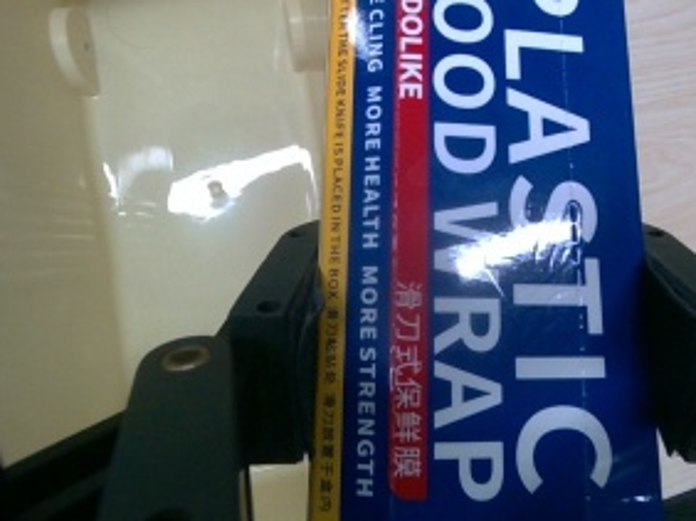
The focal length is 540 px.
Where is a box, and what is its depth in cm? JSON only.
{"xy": [484, 423], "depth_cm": 8.3}
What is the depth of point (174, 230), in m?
0.343
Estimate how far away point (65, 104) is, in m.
0.316
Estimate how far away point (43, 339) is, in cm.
25.0
